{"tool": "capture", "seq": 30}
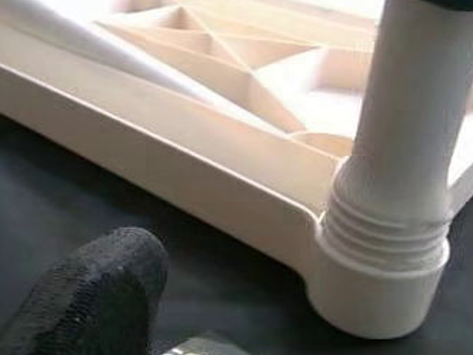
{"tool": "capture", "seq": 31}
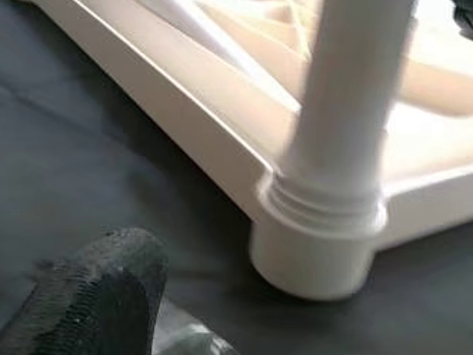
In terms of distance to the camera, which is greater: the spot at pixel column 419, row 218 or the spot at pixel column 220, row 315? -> spot at pixel column 419, row 218
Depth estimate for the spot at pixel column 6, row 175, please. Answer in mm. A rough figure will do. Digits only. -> 308
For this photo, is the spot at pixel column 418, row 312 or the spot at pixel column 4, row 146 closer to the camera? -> spot at pixel column 418, row 312
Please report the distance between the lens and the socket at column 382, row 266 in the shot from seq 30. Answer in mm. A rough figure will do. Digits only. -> 216
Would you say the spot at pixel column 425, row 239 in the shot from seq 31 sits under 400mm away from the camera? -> yes
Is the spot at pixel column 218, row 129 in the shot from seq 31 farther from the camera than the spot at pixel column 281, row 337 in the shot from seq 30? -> yes
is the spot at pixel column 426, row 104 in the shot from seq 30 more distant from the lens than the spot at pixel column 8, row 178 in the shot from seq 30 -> no
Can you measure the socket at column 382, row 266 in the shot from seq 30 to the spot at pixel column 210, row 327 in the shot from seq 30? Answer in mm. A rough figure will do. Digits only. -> 72
